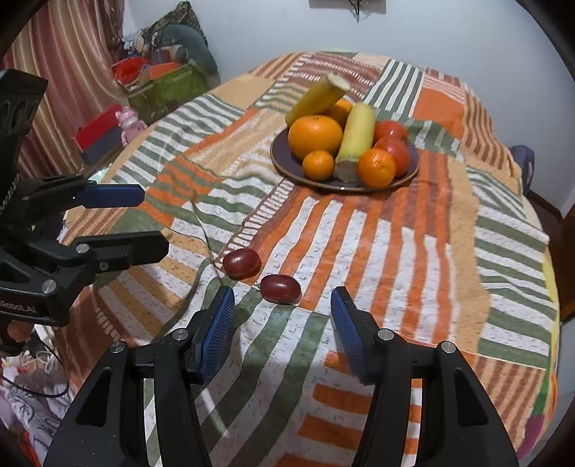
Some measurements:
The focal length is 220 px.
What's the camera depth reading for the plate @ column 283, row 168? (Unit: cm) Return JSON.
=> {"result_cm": 24.2}
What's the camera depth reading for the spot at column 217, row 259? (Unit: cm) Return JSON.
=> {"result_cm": 17.9}
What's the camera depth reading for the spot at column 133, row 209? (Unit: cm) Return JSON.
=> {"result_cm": 23.8}
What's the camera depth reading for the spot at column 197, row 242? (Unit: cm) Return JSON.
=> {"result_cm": 18.0}
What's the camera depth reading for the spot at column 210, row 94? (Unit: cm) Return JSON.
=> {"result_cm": 37.9}
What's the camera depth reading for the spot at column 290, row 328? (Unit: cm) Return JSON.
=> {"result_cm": 13.2}
